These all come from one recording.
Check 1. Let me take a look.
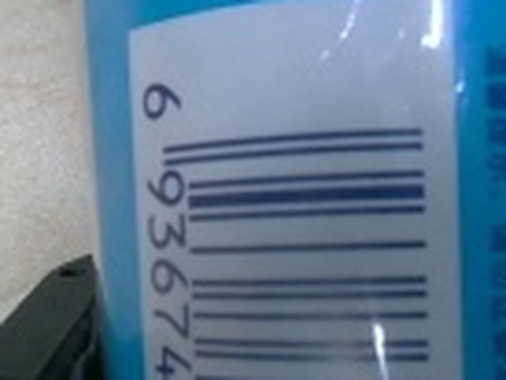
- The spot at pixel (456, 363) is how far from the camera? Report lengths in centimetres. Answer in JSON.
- {"answer_cm": 5.6}
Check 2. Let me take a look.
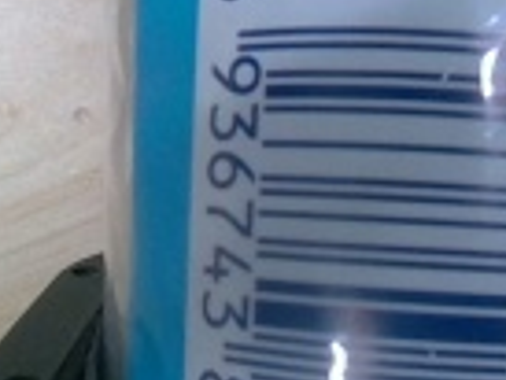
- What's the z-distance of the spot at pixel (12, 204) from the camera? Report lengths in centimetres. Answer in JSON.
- {"answer_cm": 18.6}
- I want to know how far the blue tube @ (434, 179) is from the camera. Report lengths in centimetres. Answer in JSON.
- {"answer_cm": 5.8}
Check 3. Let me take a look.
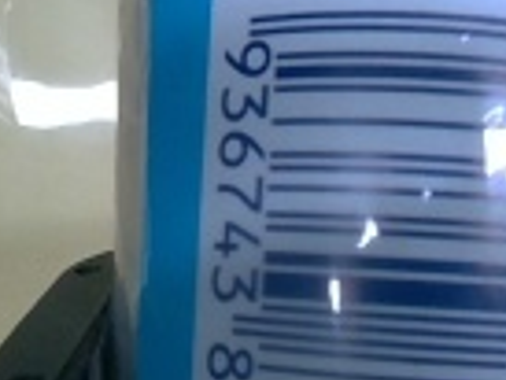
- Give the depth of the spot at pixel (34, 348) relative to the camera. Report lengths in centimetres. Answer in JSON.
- {"answer_cm": 7.8}
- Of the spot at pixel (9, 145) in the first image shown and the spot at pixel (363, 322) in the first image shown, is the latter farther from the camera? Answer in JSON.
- {"answer": false}
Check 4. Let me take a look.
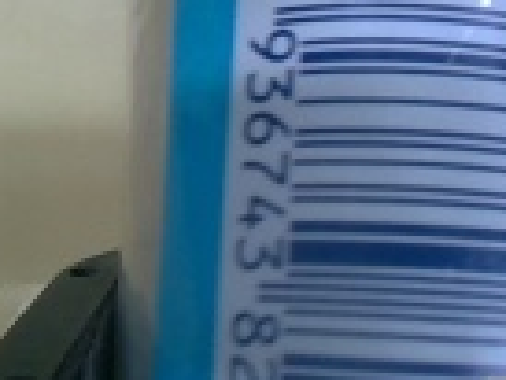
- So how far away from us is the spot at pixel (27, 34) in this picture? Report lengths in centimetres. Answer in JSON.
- {"answer_cm": 21.9}
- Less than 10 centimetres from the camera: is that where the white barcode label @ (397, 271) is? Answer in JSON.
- {"answer": true}
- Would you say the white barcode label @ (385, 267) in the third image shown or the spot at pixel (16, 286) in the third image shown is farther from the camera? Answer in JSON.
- {"answer": "spot at pixel (16, 286) in the third image shown"}
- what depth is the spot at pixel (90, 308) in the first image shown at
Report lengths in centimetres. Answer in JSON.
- {"answer_cm": 8.1}
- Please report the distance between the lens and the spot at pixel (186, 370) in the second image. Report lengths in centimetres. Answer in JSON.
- {"answer_cm": 6.4}
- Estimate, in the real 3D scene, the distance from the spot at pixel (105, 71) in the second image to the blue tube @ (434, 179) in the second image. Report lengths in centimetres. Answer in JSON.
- {"answer_cm": 14.1}
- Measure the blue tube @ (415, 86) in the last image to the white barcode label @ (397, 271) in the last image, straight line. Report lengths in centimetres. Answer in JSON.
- {"answer_cm": 1.4}
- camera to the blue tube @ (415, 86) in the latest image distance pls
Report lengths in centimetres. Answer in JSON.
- {"answer_cm": 6.1}
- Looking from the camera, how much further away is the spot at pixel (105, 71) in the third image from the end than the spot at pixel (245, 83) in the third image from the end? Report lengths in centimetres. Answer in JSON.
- {"answer_cm": 12.6}
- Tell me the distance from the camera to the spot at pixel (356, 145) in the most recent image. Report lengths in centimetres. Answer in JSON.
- {"answer_cm": 6.1}
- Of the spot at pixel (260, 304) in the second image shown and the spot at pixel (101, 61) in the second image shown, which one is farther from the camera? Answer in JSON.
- {"answer": "spot at pixel (101, 61) in the second image shown"}
